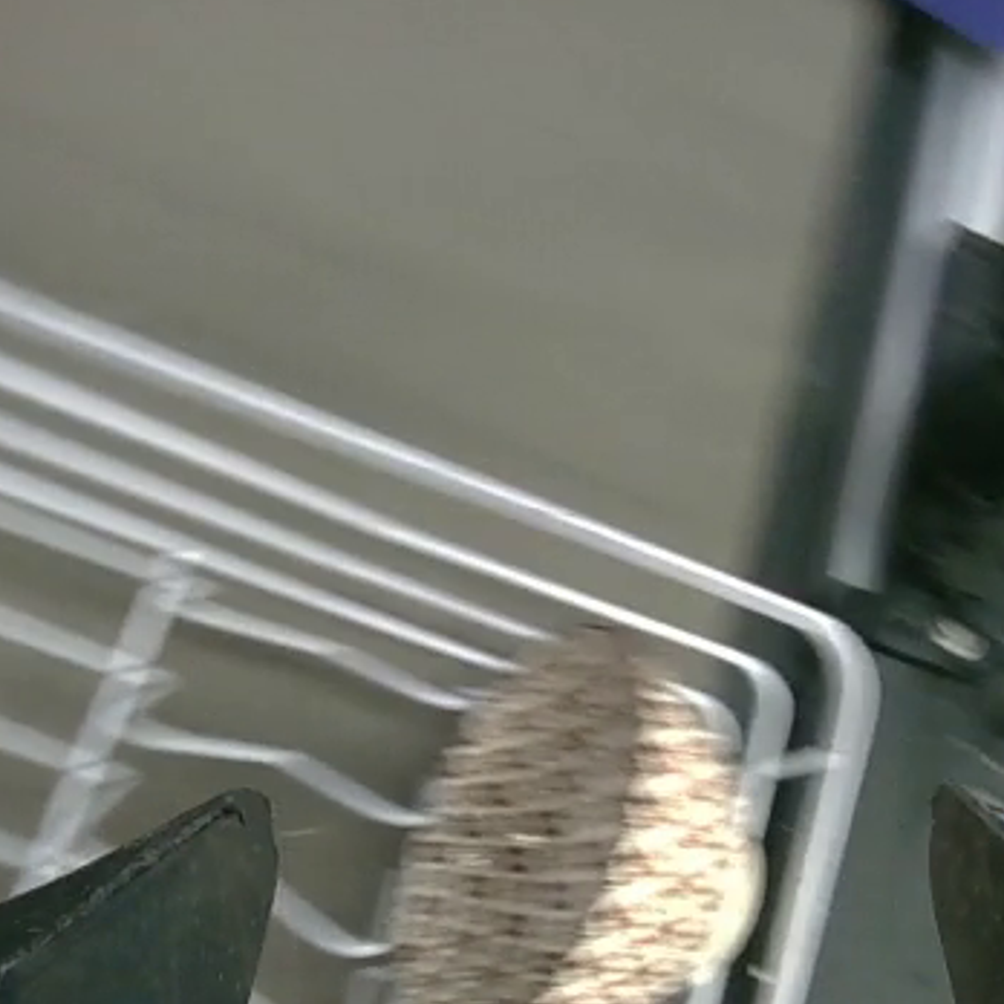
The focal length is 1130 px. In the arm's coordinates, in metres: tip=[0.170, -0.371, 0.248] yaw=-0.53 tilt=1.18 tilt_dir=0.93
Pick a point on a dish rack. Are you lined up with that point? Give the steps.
Dish rack: pixel (12, 581)
Going straight down, the gripper lands at: (451, 916)
Offset right in the picture ≈ -0.136 m
Offset up in the picture ≈ 0.106 m
Picture right, in the arm's axes = (cos(yaw), sin(yaw)) = (cos(-0.53), sin(-0.53)) = (0.863, -0.506)
Picture up, in the arm's axes = (-sin(yaw), cos(yaw)) = (0.506, 0.863)
Move = offset right × picture right + offset up × picture up = -0.136 × (0.863, -0.506) + 0.106 × (0.506, 0.863) = (-0.064, 0.160) m
Goal = tip + move = (0.170, -0.371) + (-0.064, 0.160) = (0.106, -0.211) m
Distance to move = √((-0.064)² + 0.160²) = 0.172 m
Lined up (within 0.02 m)? 0.172 ≥ 0.02, so no
